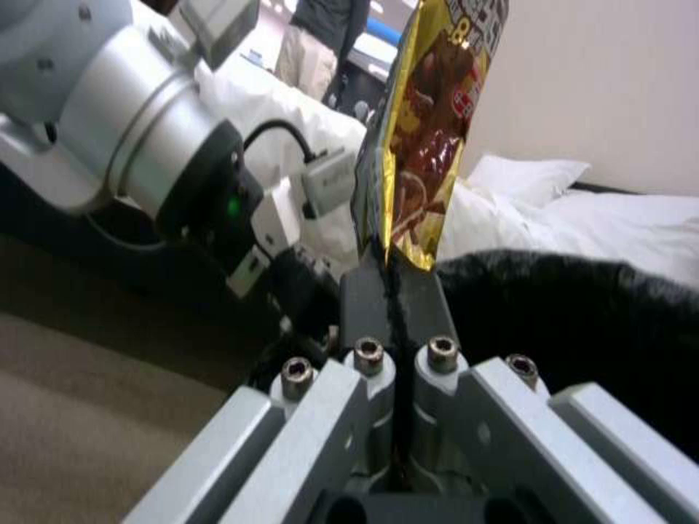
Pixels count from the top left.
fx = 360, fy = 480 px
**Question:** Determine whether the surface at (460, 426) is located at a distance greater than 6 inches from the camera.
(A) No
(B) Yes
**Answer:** (A)

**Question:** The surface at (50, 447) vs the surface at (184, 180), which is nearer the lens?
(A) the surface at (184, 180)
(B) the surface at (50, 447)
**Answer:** (A)

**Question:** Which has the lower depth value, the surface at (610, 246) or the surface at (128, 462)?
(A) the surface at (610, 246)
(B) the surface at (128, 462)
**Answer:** (B)

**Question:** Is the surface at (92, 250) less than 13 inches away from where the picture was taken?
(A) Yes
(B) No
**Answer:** (B)

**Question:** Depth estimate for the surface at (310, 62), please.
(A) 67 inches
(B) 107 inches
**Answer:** (A)

